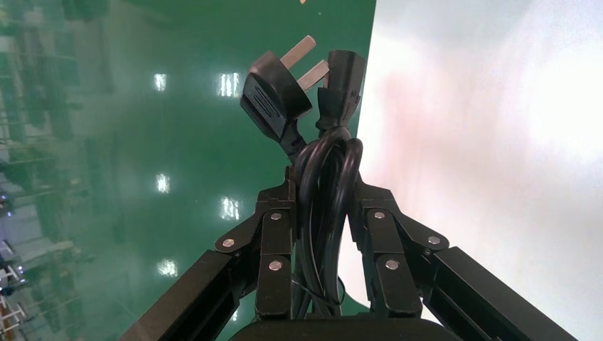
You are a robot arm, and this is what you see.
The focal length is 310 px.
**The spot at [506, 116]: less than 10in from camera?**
No

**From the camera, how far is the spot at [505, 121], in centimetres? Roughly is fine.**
Roughly 51cm

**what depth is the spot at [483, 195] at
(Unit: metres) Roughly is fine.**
Roughly 0.54m

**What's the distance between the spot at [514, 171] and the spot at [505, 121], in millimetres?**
Roughly 85mm

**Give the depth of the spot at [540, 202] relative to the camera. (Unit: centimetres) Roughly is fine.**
Roughly 50cm

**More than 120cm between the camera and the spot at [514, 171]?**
No

